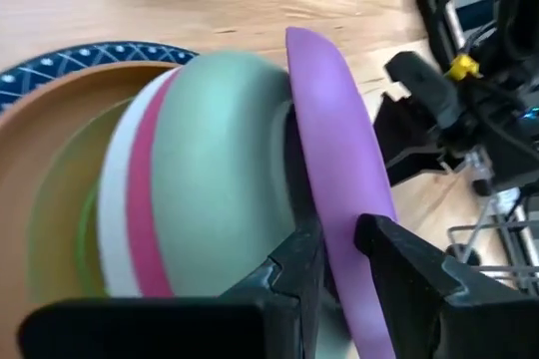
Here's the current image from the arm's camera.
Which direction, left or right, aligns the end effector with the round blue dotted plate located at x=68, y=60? left
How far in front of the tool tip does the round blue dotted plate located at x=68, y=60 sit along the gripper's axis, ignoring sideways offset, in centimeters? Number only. 5.7
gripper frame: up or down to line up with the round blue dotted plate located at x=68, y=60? up
